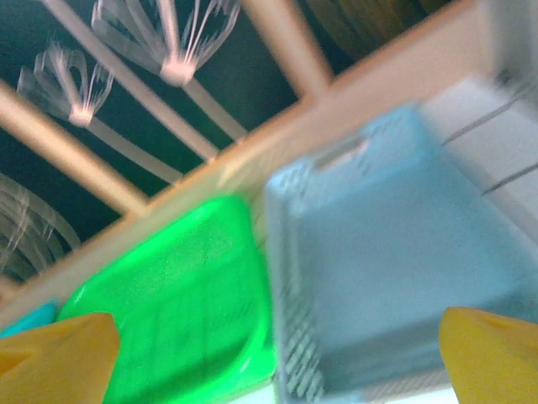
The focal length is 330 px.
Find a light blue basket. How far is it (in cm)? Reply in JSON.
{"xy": [385, 239], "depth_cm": 39.0}
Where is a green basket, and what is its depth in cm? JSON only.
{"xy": [186, 296], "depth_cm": 52.6}
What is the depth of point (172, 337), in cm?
48.8
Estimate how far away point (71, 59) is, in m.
0.403
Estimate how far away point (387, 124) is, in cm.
40.1
